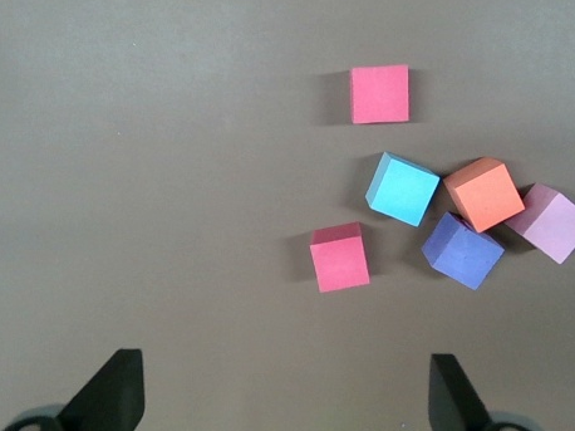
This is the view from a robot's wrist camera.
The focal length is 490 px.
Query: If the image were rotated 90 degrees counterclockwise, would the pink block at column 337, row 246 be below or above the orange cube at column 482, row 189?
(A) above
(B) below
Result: (B)
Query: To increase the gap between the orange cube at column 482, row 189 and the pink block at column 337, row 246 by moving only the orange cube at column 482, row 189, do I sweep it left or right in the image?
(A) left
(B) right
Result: (B)
